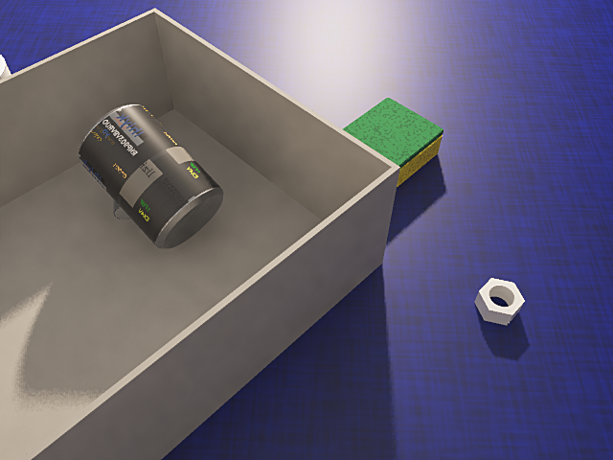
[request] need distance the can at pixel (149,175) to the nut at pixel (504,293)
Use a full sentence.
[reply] Measured point to point, the can at pixel (149,175) and the nut at pixel (504,293) are 30.9 cm apart.
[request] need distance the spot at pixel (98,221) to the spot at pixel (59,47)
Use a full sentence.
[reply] Measured point to point, the spot at pixel (98,221) and the spot at pixel (59,47) are 30.0 cm apart.
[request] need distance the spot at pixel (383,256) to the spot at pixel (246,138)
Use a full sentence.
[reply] Measured point to point, the spot at pixel (383,256) and the spot at pixel (246,138) are 17.5 cm apart.
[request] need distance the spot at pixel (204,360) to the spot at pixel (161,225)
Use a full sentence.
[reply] Measured point to point, the spot at pixel (204,360) and the spot at pixel (161,225) are 14.0 cm apart.
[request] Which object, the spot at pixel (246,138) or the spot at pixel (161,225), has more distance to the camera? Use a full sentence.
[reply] Comparing the spot at pixel (161,225) and the spot at pixel (246,138), the more distant object is the spot at pixel (246,138).
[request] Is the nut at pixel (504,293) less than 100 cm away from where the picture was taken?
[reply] Yes
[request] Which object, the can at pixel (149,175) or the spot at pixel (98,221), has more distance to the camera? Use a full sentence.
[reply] Between the spot at pixel (98,221) and the can at pixel (149,175), the one that lies farther from the camera is the spot at pixel (98,221).
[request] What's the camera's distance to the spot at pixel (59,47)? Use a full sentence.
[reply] The depth of the spot at pixel (59,47) is 73.0 cm.
